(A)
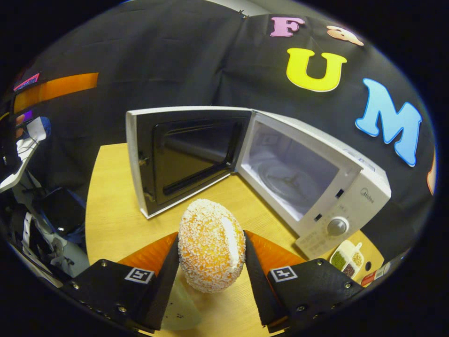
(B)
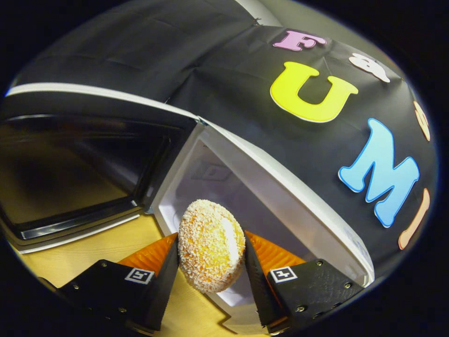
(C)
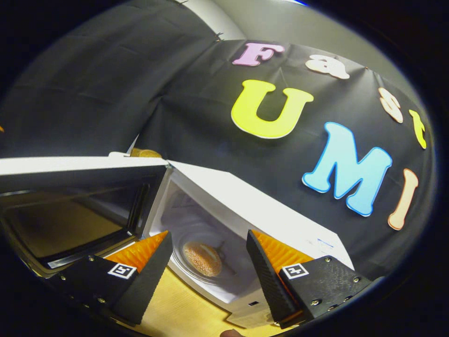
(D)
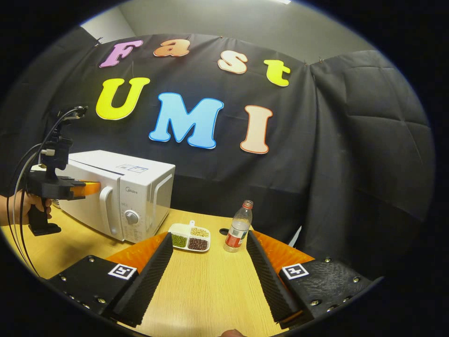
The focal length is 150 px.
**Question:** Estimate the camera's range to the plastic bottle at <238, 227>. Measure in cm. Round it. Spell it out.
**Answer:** Forty-four centimetres

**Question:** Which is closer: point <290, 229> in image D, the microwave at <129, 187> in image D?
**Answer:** The microwave at <129, 187> in image D

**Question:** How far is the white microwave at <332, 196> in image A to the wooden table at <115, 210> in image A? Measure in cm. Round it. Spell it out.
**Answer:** Forty-five centimetres

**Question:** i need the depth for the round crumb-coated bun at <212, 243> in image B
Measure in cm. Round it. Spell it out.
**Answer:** Eleven centimetres

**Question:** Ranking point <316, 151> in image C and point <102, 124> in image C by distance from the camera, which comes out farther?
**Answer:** Point <102, 124> in image C

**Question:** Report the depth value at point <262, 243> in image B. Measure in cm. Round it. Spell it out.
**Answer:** Twelve centimetres

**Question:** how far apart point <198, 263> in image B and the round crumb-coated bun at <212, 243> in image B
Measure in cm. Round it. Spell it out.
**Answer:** Two centimetres

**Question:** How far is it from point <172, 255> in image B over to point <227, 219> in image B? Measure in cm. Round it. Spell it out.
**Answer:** Six centimetres

